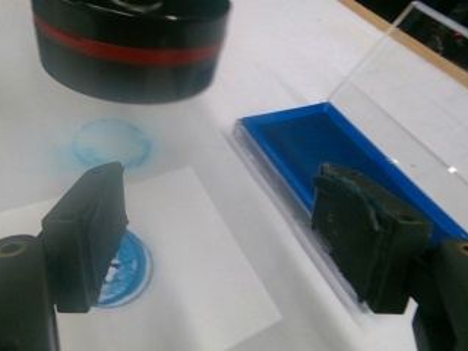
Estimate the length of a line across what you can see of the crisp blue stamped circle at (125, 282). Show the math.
Real span ~ 3.2 cm
Edges: (115, 306), (142, 245)
Span in pixels = sqrt((142 - 115)**2 + (306 - 245)**2) = 67 px
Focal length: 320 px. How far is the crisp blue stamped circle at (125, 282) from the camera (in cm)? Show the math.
Depth = focal length * real span / span in pixels = 320 * 3.2 / 67 = 15.3 cm
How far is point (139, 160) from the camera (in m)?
0.199
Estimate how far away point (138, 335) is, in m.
0.136
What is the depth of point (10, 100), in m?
0.214
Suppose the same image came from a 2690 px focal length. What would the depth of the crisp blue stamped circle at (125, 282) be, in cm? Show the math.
Depth = focal length * real span / span in pixels = 2690 * 3.2 / 67 = 128.5 cm
